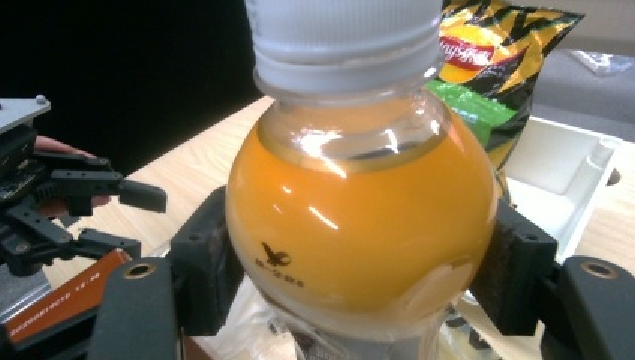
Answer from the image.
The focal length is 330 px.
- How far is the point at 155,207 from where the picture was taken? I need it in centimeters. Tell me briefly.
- The range from the camera to the point at 155,207 is 28.8 centimeters.
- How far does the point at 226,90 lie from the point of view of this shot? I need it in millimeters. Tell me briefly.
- The depth of the point at 226,90 is 1320 millimeters.
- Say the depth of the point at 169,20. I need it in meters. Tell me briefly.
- The z-distance from the camera to the point at 169,20 is 1.066 meters.
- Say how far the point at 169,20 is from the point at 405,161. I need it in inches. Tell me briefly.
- The distance separating the point at 169,20 and the point at 405,161 is roughly 48.8 inches.
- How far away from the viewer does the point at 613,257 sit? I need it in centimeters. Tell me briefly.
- The range from the camera to the point at 613,257 is 31.0 centimeters.
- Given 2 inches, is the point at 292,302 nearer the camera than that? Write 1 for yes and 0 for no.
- 0
